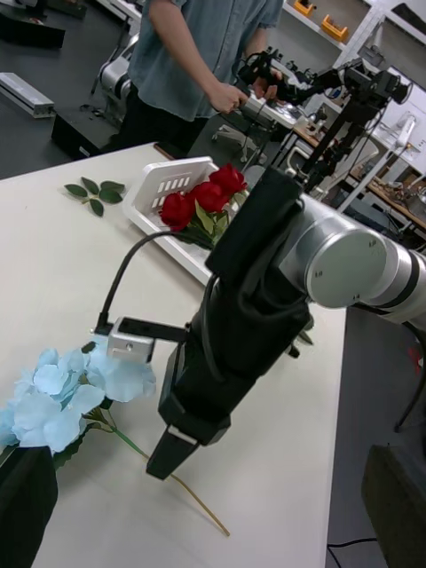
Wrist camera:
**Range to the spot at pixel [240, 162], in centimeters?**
Measured from the camera, the spot at pixel [240, 162] is 368.7 centimeters away.

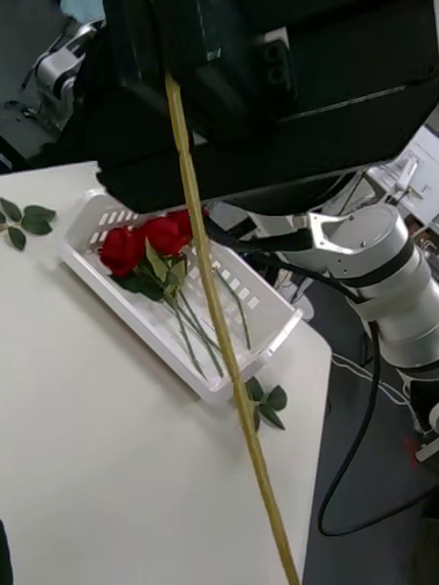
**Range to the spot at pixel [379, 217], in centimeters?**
Measured from the camera, the spot at pixel [379, 217] is 35.1 centimeters away.

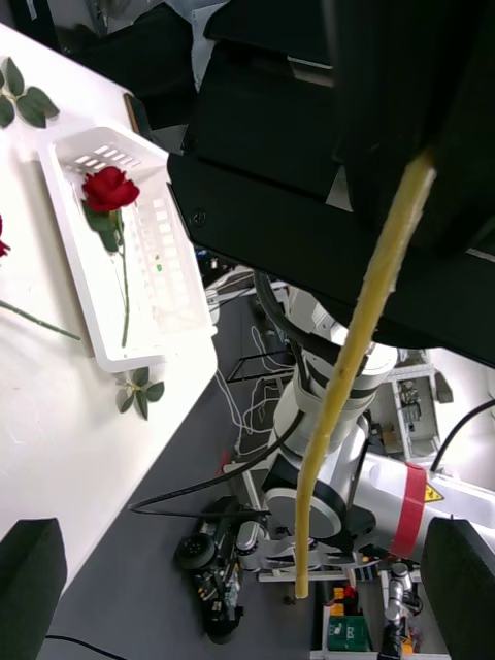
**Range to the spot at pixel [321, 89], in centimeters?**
Measured from the camera, the spot at pixel [321, 89] is 9.3 centimeters away.

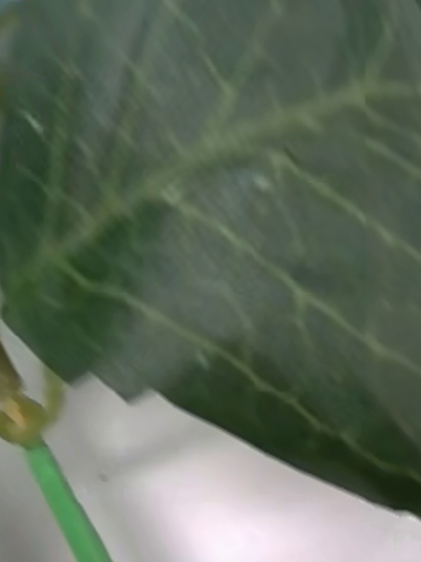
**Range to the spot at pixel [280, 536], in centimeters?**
Measured from the camera, the spot at pixel [280, 536] is 10.5 centimeters away.

